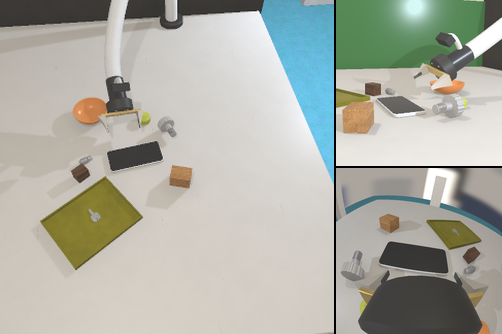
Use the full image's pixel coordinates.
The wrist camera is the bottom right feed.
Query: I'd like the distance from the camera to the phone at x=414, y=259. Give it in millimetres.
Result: Roughly 173 millimeters from the viewpoint.
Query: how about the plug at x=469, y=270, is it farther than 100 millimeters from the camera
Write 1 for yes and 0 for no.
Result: 1
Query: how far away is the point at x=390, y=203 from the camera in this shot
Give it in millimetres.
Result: The depth is 471 millimeters.
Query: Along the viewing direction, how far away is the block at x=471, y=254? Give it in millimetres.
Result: Its depth is about 177 millimeters.
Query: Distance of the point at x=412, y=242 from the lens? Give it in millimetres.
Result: Estimated at 219 millimeters.
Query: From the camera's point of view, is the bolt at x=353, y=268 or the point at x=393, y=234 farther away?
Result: That would be the point at x=393, y=234.
